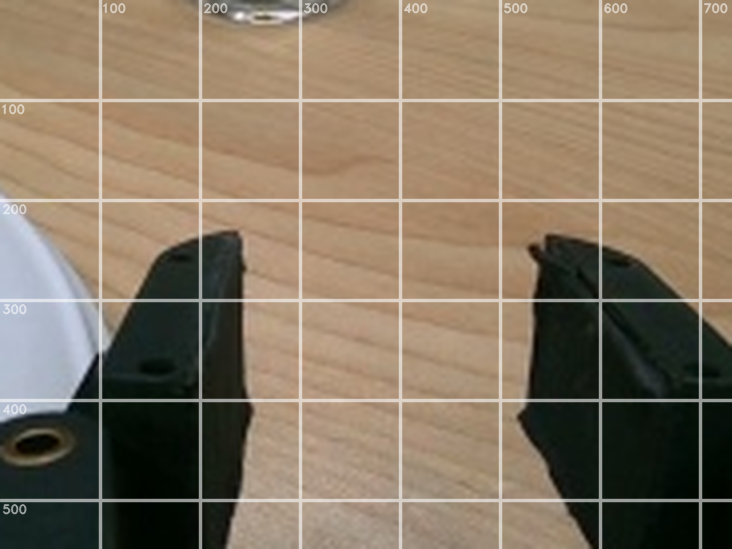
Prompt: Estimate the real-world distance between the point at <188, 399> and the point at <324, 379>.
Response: 8.6 cm

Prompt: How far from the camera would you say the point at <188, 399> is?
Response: 7.1 cm

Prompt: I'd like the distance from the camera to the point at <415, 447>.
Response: 14.7 cm

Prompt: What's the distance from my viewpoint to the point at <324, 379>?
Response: 15.6 cm

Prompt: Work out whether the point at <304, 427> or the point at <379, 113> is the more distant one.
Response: the point at <379, 113>

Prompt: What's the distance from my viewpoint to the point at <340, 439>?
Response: 14.7 cm

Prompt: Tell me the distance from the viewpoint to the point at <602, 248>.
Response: 9.6 cm

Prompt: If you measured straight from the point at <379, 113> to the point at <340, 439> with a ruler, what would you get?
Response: 9.8 cm

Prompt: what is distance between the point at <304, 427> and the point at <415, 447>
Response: 1.9 cm

